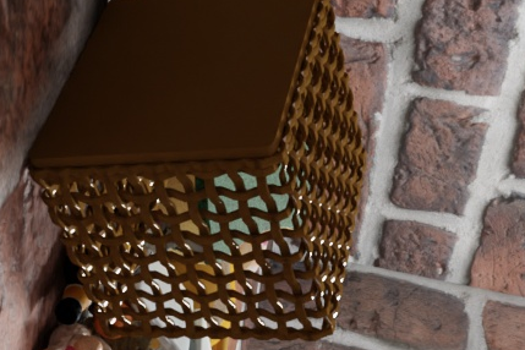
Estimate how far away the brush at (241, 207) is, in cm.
132.9
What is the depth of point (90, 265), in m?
1.08
